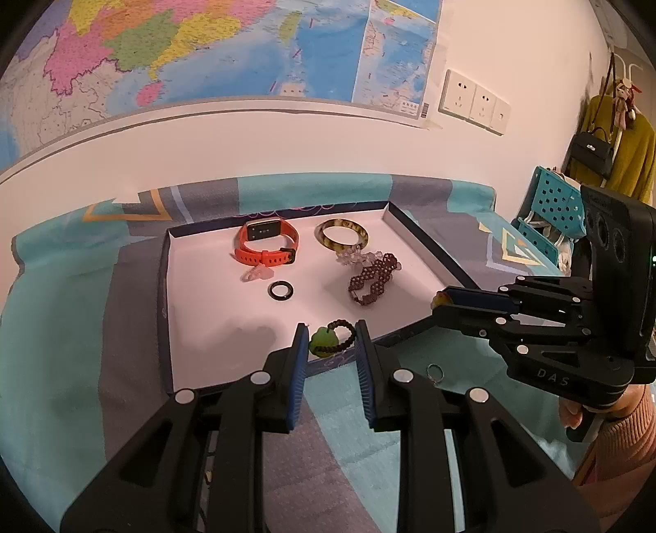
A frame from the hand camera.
estimated depth of the point at (137, 388): 0.133 m.
farther from viewpoint the point at (380, 402) vs the point at (215, 247): The point at (215, 247).
depth at the point at (123, 350): 0.152 m.
greater camera distance (the point at (191, 266), the point at (526, 313)): The point at (191, 266).
viewer distance to the point at (349, 114): 0.323 m.
the point at (123, 350) to the point at (137, 388) dist: 0.040 m.
